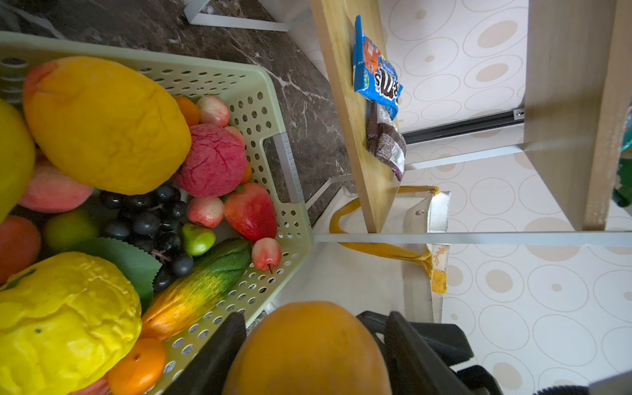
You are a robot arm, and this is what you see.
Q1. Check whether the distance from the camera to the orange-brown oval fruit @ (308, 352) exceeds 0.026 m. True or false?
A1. True

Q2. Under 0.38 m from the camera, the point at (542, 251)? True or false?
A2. False

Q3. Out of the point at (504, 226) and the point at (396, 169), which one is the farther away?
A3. The point at (504, 226) lies farther out.

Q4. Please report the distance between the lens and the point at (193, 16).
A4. Depth: 0.243 m.

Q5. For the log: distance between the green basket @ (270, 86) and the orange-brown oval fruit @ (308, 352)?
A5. Approximately 0.238 m.

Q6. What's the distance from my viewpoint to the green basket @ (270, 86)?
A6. It's roughly 0.239 m from the lens.

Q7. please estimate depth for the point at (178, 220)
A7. Estimated at 0.208 m.

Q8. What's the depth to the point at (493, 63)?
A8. Around 0.475 m.

